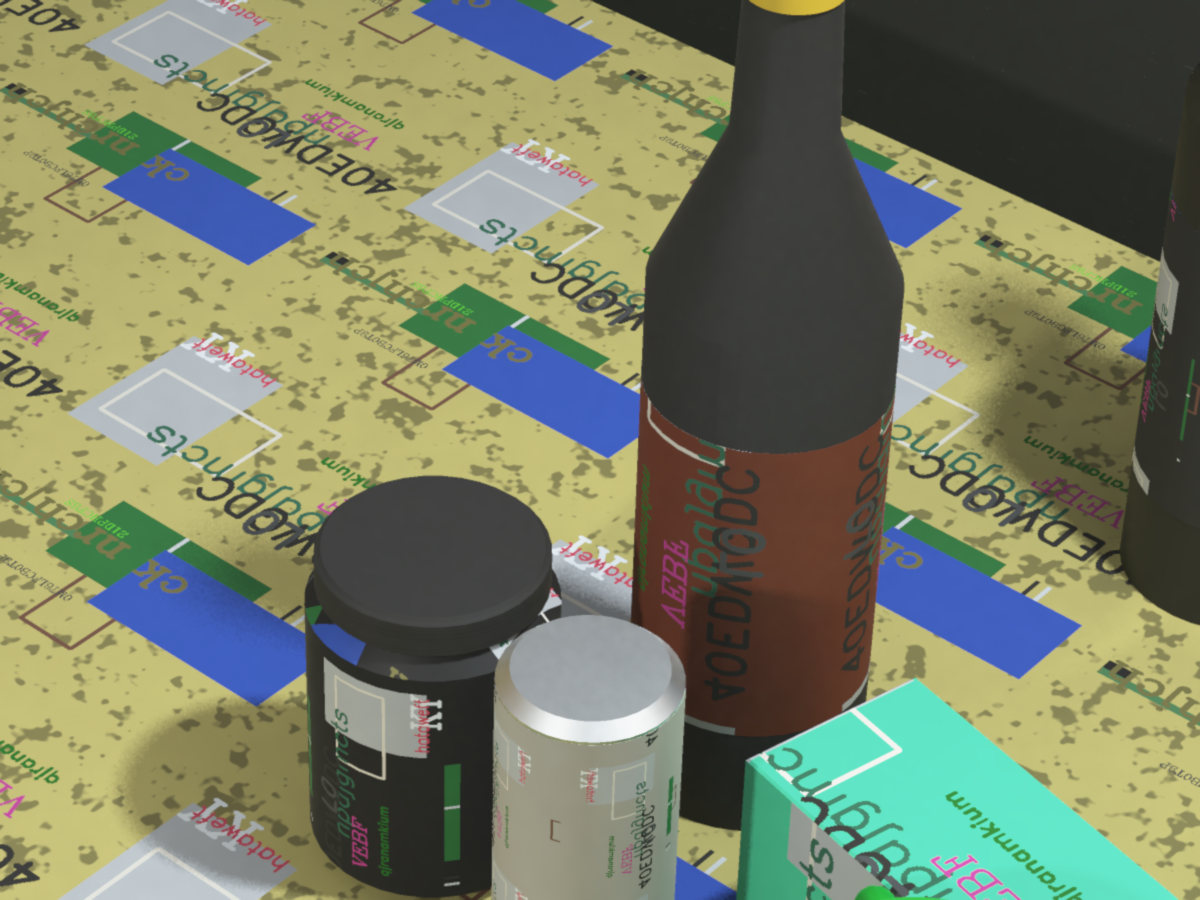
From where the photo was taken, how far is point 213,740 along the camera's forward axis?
1209 millimetres

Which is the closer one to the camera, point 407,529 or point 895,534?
point 407,529

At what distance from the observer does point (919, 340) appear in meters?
1.394

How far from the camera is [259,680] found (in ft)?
4.045

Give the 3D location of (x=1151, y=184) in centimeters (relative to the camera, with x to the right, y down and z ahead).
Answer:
(24.5, -11.8, 166.6)

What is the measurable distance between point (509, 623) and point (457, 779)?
5.5cm

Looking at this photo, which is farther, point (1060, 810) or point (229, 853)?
point (229, 853)

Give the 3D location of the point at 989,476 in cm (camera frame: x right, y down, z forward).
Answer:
(13.8, 0.9, 133.0)

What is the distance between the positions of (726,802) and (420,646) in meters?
0.137

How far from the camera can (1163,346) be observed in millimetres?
1226

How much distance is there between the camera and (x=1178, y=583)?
1263 millimetres

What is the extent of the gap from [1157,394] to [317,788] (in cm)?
30.9

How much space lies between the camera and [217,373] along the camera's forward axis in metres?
1.366

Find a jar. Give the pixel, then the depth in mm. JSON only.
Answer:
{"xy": [415, 675], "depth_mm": 1093}

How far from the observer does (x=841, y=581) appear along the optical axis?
3.711ft

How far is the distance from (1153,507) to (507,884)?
0.303 m

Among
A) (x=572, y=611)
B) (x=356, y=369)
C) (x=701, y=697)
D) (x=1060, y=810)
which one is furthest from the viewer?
(x=356, y=369)

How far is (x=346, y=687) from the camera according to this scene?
1106mm
